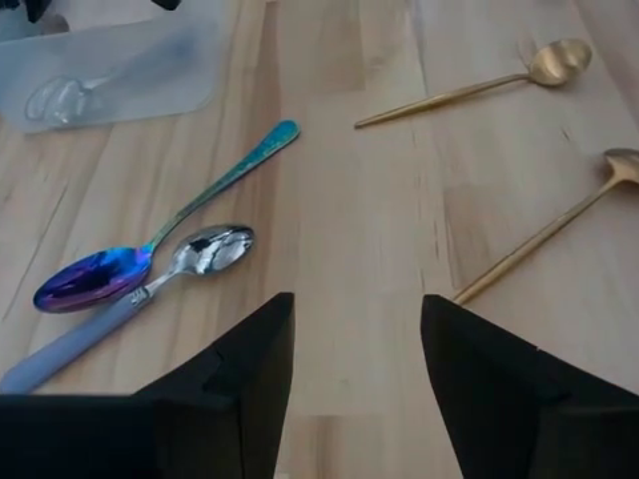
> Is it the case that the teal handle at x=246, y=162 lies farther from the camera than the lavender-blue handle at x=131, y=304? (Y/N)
Y
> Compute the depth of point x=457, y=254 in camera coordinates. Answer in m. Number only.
0.251
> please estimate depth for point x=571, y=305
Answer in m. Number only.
0.225
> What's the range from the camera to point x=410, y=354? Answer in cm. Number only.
22.3
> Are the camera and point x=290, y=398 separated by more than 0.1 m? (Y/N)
Y
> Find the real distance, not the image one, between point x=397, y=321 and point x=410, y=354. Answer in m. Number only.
0.019
